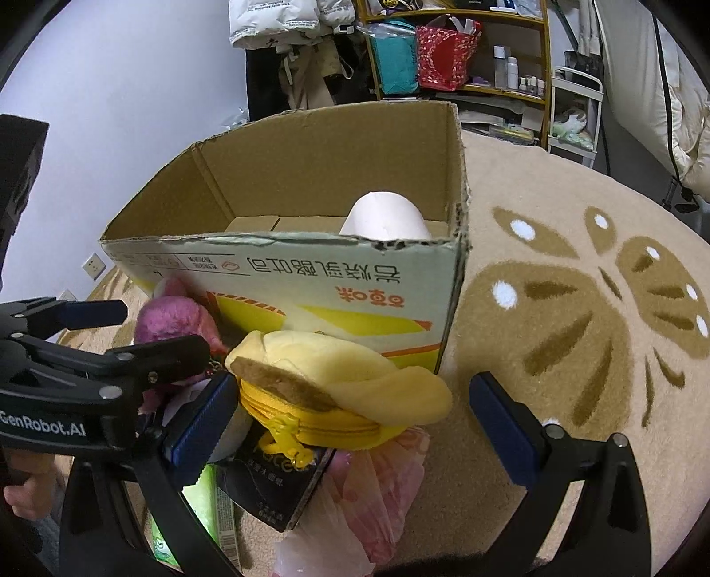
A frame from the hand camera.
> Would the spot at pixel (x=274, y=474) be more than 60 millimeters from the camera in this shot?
yes
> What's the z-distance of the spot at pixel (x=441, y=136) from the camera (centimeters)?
16.1 centimeters
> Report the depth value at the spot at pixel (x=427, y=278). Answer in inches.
3.2 inches
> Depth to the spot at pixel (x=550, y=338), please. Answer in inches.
5.8 inches
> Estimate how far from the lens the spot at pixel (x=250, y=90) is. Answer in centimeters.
83.6 centimeters
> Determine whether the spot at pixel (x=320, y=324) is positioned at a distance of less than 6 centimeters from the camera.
no
